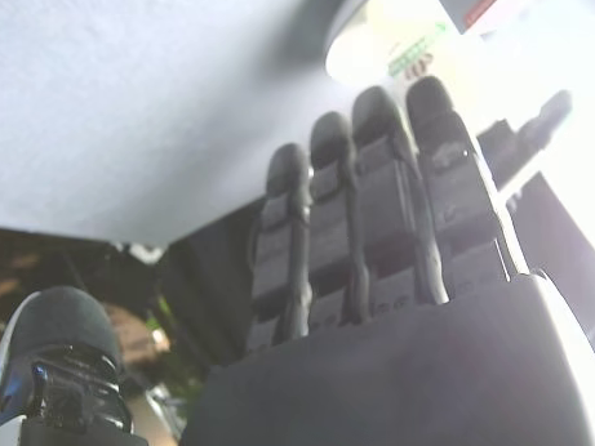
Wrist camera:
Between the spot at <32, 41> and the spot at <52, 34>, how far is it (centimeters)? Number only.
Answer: 1.1
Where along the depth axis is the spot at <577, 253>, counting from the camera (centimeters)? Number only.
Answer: 69.0
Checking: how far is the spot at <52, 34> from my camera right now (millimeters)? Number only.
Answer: 257
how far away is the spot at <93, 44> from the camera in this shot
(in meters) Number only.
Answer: 0.282
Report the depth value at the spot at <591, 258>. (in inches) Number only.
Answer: 26.7
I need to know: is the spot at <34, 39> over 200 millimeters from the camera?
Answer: yep
